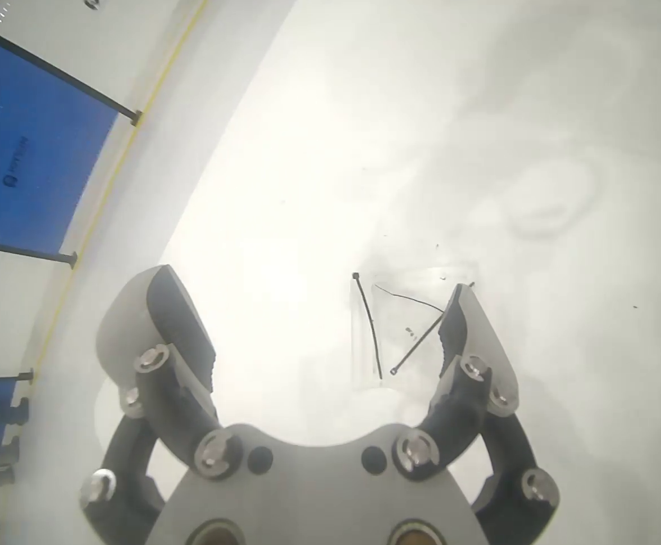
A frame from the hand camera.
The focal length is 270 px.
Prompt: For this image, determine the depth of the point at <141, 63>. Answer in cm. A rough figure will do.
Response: 211cm from the camera.

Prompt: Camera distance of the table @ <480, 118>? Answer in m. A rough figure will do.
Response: About 0.23m.

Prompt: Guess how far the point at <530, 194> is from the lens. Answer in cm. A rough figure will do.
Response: It's about 20cm away.

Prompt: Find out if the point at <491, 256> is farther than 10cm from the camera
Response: Yes.

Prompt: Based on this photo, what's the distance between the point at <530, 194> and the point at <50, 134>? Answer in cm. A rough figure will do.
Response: Close to 306cm.

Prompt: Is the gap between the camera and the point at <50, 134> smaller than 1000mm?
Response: No.

